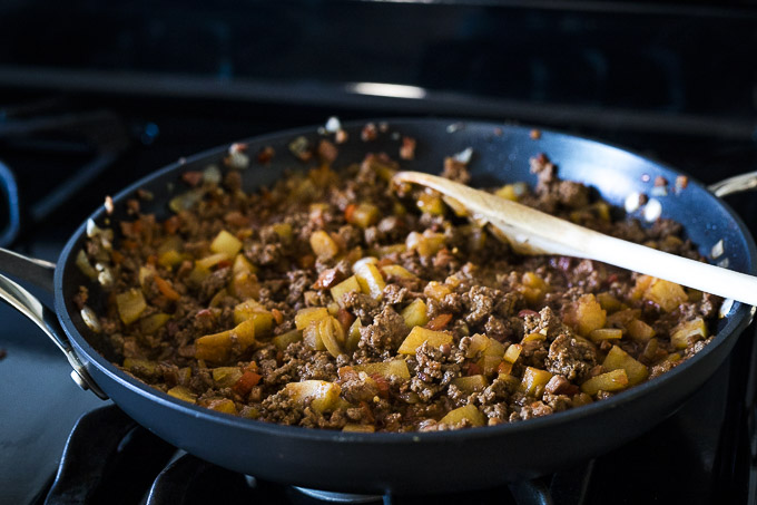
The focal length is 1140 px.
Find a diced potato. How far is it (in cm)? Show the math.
Pixel: (224, 342)
Edges: (195, 355), (254, 330)
Size in the image = √((254 - 195)² + (355 - 330)²) = 64 px
True size ≈ 2.5 cm
Distance from the camera = focal length × true size / size in the image = 1140 × 2.5 / 64 = 44.5 cm
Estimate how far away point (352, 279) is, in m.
0.47
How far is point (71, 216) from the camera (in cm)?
59.6
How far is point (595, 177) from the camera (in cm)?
52.7
